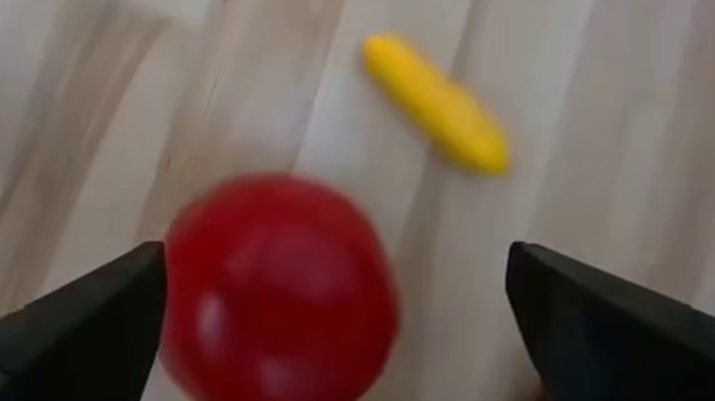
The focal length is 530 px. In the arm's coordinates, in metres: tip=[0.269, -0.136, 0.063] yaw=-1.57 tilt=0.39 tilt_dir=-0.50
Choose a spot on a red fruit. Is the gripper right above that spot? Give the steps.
Red fruit: at (281, 296)
Spot straight below the gripper: (317, 248)
Error right in the picture ~ -0.010 m
Error up in the picture ~ -0.010 m
Picture right, in the arm's axes = (cos(yaw), sin(yaw)) = (cos(-1.57), sin(-1.57)) = (0.001, -1.000)
Picture up, in the arm's axes = (-sin(yaw), cos(yaw)) = (1.000, 0.001)
Move = error right * picture right + error up * picture up = -0.010 * (0.001, -1.000) + (-0.010) * (1.000, 0.001) = (-0.010, 0.010) m
New position = tip + move = (0.269, -0.136) + (-0.010, 0.010) = (0.259, -0.126) m
Length of the move = sqrt((-0.010)**2 + 0.010**2) = 0.014 m
Lined up (within 0.02 m)? 0.014 < 0.02, so yes
